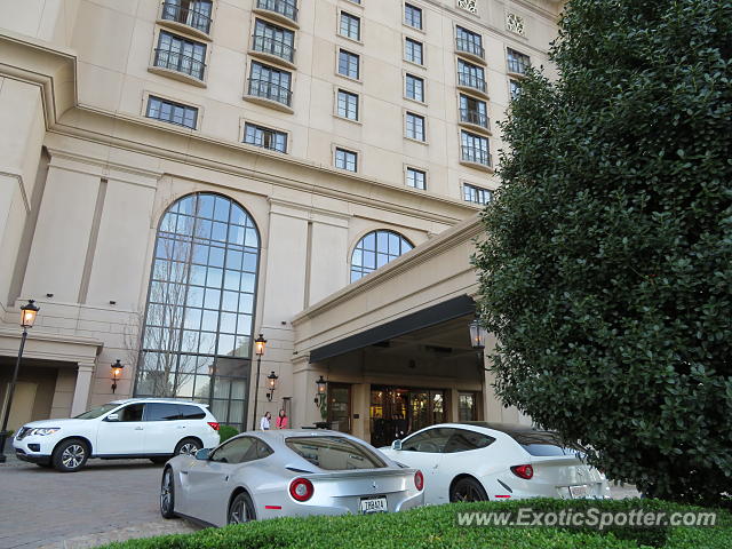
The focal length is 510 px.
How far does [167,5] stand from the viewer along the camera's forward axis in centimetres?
2511

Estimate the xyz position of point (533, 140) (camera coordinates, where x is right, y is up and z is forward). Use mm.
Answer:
(1832, 1469, 5562)

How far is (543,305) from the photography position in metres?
4.94

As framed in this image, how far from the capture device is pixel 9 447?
17.9m

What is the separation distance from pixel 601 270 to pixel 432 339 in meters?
15.1

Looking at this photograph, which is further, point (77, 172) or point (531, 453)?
point (77, 172)

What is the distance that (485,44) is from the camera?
34188 mm

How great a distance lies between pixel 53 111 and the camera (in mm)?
20578

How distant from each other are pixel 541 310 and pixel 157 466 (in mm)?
13580

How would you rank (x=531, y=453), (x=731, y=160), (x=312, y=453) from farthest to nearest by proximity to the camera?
(x=531, y=453), (x=312, y=453), (x=731, y=160)

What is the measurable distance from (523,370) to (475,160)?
2791 centimetres

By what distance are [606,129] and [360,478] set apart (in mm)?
4201

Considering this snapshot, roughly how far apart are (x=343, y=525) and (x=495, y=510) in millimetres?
1307

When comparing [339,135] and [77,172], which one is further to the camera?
[339,135]

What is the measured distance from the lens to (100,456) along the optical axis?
12914 millimetres

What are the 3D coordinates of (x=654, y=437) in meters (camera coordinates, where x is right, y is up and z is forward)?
(2.14, -1.21, 3.77)

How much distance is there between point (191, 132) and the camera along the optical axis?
23578 mm

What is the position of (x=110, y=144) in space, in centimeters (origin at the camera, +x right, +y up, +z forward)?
(-1126, 572, 2241)

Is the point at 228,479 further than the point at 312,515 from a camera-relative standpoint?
Yes

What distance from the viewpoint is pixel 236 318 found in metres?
23.6

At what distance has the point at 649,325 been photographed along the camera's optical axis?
3.88 meters

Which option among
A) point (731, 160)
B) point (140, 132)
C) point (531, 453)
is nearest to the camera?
point (731, 160)

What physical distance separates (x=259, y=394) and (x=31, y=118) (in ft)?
45.7
